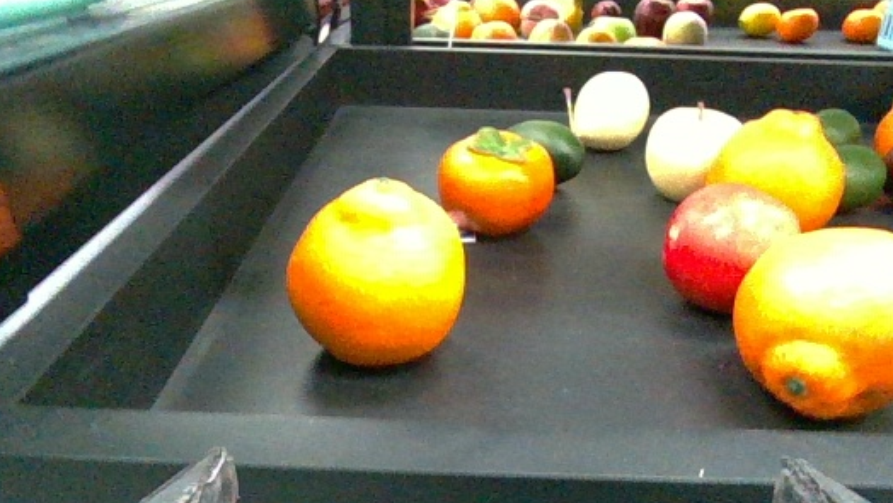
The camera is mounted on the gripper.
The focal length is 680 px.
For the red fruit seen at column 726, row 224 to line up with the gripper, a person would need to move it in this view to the left.
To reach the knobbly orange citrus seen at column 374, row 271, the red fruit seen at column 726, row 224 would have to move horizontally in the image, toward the left.
